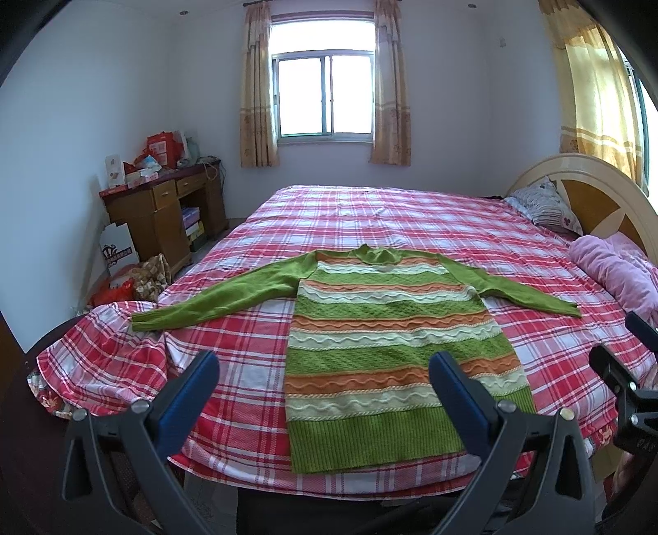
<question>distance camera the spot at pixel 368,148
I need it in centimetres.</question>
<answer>210.8 cm</answer>
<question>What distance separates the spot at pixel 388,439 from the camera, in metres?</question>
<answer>0.274 m</answer>
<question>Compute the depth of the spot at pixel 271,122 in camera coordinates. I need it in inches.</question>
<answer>77.2 in</answer>
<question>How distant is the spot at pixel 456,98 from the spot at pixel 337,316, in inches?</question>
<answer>100.0 in</answer>
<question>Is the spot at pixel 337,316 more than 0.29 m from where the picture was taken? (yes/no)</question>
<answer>yes</answer>
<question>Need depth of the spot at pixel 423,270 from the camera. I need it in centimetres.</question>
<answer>59.3 cm</answer>
